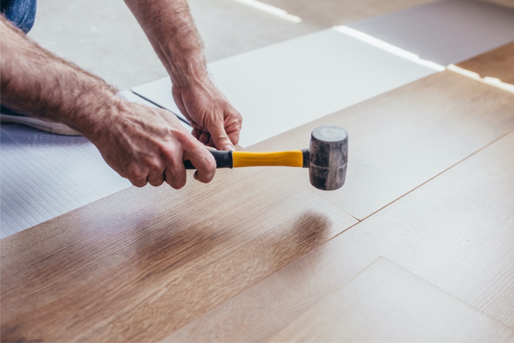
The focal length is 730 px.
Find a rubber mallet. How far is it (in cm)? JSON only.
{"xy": [312, 159], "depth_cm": 96.6}
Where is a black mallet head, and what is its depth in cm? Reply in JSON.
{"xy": [328, 157], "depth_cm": 94.9}
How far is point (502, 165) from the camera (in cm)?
110.4
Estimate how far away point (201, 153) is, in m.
0.928
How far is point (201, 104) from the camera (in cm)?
109.1
